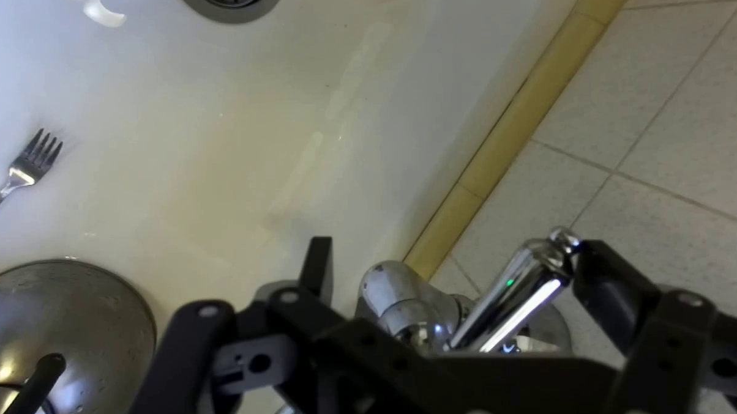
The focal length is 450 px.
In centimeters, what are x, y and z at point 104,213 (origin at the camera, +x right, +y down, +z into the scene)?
(-27.7, 0.6, 47.3)

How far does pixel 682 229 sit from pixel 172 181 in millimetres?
444

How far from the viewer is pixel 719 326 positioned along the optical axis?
0.112m

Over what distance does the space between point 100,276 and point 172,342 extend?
45.8 centimetres

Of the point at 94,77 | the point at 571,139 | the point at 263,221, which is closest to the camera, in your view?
the point at 571,139

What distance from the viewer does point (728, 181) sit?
207mm

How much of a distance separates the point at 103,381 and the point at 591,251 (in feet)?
1.479

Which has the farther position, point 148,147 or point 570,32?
point 148,147

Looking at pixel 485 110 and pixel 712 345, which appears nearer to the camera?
pixel 712 345

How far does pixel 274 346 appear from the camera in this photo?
113 millimetres

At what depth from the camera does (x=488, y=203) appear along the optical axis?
0.360m

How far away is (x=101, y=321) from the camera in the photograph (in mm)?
436

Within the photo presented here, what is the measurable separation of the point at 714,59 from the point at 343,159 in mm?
332

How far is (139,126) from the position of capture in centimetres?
45.1

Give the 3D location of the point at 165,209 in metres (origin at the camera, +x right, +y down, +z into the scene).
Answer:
(-0.219, 0.003, 0.483)

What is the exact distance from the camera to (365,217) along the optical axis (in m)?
0.472

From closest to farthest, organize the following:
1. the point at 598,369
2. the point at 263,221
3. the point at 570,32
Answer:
the point at 598,369, the point at 570,32, the point at 263,221

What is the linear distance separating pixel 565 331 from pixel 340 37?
34.8 cm

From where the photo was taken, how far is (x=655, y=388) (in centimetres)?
7.6

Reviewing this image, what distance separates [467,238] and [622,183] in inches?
5.12

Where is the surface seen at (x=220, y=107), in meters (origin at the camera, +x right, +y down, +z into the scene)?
(-0.152, -0.102, 0.460)

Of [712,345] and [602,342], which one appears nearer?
[712,345]

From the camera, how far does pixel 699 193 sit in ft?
0.708
